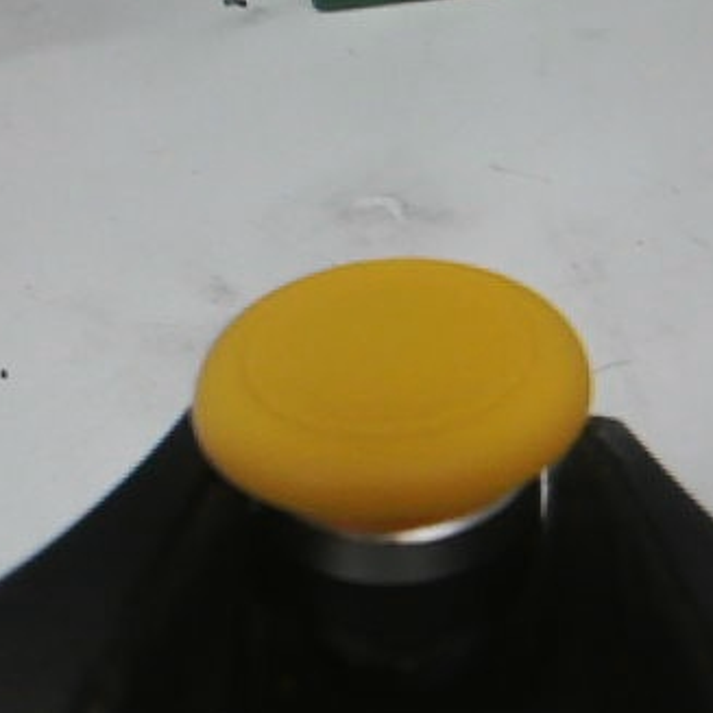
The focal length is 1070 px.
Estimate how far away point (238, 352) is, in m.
0.11
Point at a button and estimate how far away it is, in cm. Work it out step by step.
Pixel: (382, 397)
Edges: (197, 433), (584, 356)
Size in pixels = √((584 - 197)² + (433 - 356)²) = 395 px
Physical size ≈ 3.9 cm
Depth = focal length × physical size / size in pixels = 1070 × 3.9 / 395 = 10.6 cm
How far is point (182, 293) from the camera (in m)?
0.24
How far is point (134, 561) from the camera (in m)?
0.09
